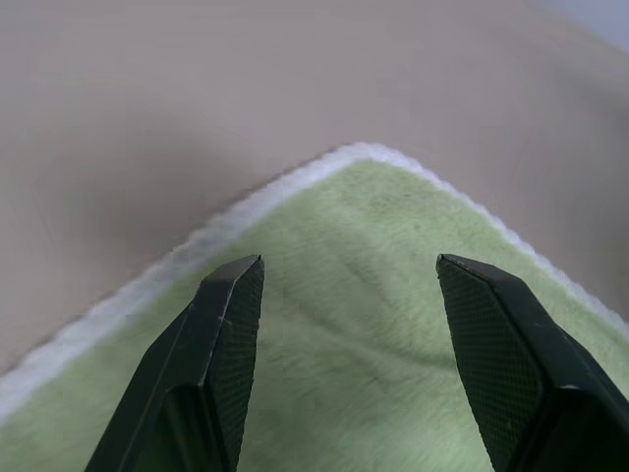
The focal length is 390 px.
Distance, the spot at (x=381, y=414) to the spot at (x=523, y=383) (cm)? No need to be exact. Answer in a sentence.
The straight-line distance between the spot at (x=381, y=414) and the spot at (x=523, y=383) is 6cm.
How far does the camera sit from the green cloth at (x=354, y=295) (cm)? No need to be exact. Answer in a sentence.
The estimated depth of the green cloth at (x=354, y=295) from the camera is 13cm.
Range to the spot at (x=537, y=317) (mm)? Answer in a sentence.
From the lens, the spot at (x=537, y=317) is about 68mm away.
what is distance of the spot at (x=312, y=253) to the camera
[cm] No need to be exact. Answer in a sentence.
The distance from the camera to the spot at (x=312, y=253) is 13cm.
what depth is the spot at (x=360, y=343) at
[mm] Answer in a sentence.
The spot at (x=360, y=343) sits 120mm from the camera.
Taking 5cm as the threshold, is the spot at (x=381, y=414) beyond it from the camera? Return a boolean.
true
